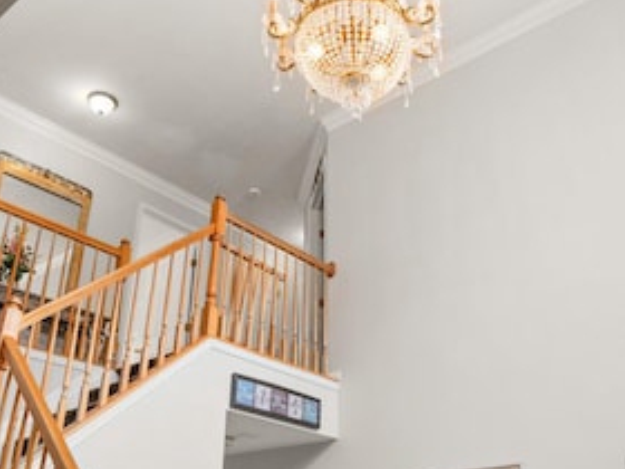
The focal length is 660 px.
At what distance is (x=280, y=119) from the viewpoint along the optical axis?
6.12 meters

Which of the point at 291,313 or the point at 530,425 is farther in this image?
the point at 291,313

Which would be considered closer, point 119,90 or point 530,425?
point 530,425

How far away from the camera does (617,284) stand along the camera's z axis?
12.3 feet

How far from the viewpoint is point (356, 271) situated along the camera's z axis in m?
5.14

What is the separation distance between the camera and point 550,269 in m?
4.03

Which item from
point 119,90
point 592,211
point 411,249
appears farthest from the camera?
point 119,90

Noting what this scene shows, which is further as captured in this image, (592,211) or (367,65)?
(592,211)

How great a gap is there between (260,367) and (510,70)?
2.78 meters

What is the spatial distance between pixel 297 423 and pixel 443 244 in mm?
1574

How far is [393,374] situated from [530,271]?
1140 mm

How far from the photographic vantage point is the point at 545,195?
4256mm

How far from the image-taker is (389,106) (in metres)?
5.55

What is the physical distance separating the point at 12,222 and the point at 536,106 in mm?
4111

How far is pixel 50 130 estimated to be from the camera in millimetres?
6084

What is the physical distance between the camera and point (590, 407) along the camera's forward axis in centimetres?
359

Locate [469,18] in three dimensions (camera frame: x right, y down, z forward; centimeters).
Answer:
(117, -160, 494)

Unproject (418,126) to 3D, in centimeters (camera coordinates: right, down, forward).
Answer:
(84, -85, 526)

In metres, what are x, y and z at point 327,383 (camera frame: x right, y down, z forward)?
(0.11, 1.05, 4.69)

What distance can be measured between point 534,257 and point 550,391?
2.75 feet

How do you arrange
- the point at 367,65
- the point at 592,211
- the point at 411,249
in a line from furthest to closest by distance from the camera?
the point at 411,249, the point at 592,211, the point at 367,65

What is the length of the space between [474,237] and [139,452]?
252 cm

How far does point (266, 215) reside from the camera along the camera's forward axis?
304 inches
